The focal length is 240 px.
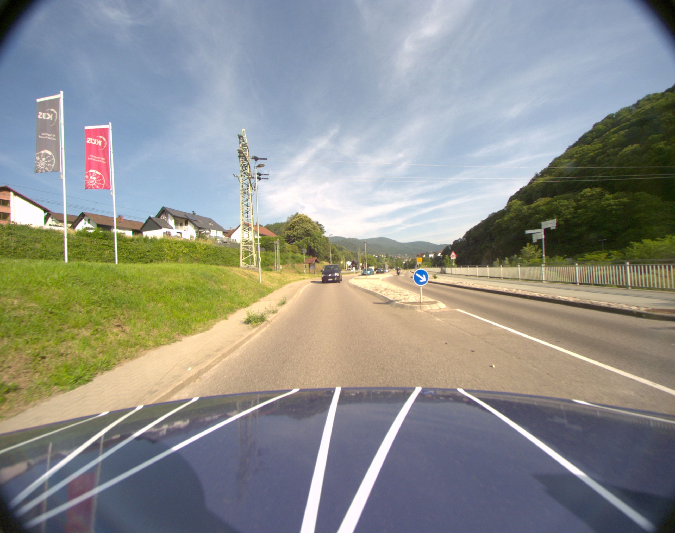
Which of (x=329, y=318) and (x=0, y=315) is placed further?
(x=329, y=318)

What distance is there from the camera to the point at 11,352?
3.27 meters

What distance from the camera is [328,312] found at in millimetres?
9093

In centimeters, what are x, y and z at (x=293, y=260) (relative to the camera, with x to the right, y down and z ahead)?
(-1231, -241, 6449)

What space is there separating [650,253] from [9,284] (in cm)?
6981

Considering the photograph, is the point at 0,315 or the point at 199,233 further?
the point at 199,233

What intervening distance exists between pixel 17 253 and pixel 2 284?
2612 cm

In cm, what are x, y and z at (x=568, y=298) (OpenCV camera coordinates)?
(869, 112, 896)

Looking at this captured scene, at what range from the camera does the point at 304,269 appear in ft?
207

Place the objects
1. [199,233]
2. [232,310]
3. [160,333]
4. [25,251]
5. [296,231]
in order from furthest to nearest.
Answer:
[296,231] > [199,233] > [25,251] > [232,310] > [160,333]

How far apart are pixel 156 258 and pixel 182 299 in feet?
97.4

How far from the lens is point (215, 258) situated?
4032cm

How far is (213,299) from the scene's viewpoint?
8583mm

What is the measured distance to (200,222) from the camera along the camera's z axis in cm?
5777

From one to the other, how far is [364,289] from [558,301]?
9.17 m

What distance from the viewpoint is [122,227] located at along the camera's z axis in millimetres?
66054

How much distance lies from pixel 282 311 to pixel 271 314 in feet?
2.33

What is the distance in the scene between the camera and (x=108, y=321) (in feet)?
15.6

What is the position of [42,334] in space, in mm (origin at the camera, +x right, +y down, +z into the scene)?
(-4697, 1033, 3756)

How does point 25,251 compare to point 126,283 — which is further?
point 25,251

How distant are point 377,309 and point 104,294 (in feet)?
25.5

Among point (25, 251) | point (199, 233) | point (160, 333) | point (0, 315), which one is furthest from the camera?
point (199, 233)

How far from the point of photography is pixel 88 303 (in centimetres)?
492
